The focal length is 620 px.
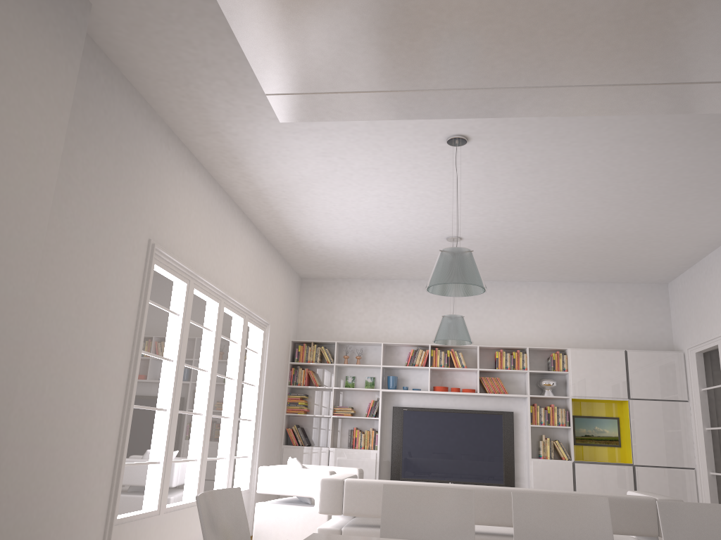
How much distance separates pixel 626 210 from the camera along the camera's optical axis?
6.31 m

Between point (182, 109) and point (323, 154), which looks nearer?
point (182, 109)

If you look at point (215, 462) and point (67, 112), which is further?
point (215, 462)

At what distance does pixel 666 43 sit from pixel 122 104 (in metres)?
3.46

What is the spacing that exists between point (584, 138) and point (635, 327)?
4852mm

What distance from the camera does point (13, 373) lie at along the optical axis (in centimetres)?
301

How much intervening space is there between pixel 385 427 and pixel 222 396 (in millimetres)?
3084

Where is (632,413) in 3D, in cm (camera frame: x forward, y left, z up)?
(815, -355, -204)

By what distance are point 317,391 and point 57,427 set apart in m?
5.62

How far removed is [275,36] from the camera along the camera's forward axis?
3557 mm

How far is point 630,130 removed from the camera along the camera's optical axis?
15.6 ft

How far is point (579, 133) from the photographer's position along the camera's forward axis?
190 inches

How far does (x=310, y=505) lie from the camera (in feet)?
20.3

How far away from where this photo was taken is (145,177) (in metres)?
4.67

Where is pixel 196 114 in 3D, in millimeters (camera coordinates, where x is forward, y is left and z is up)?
(4833, 1267, 1106)

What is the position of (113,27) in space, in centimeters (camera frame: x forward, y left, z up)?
(384, 152, 141)

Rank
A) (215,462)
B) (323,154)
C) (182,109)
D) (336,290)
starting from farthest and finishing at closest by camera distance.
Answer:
(336,290) → (215,462) → (323,154) → (182,109)

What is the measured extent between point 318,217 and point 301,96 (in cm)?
287

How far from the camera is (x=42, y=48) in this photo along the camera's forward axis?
3.20 m

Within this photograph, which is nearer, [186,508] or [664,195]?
[186,508]

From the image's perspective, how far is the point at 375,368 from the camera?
896cm

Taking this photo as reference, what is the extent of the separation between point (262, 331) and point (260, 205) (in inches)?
71.0

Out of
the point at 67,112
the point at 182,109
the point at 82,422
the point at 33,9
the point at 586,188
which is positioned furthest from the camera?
the point at 586,188
